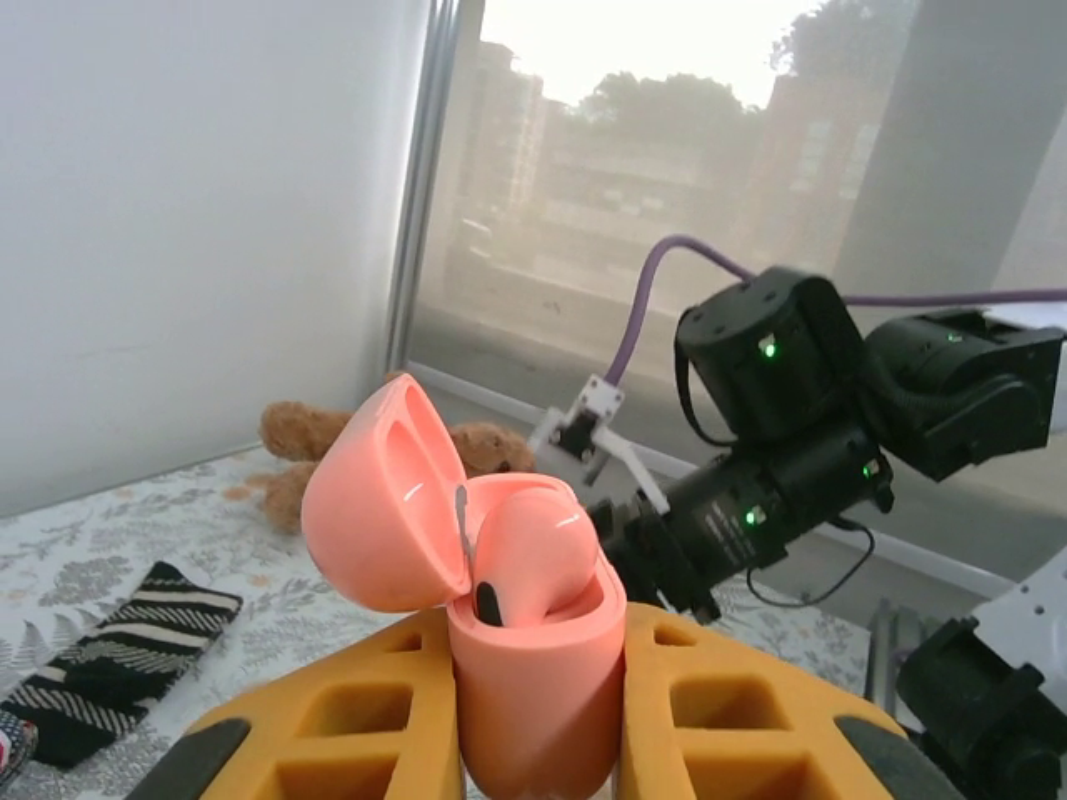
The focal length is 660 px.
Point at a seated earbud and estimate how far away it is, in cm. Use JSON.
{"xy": [536, 550], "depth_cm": 7.6}
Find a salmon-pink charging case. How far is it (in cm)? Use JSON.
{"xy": [539, 690], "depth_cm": 6.8}
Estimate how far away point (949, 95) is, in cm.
68.5
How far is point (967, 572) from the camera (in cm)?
73.8
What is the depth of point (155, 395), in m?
0.738
